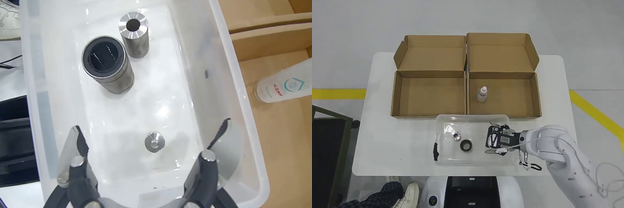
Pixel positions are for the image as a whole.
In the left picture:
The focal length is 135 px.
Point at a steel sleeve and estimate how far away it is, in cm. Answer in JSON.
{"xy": [134, 33], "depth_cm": 16.5}
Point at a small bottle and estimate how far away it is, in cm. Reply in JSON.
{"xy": [293, 84], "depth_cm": 14.1}
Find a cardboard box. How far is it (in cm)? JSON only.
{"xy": [283, 145], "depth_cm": 19.9}
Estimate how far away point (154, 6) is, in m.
0.21
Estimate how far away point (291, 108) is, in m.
0.20
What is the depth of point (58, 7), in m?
0.18
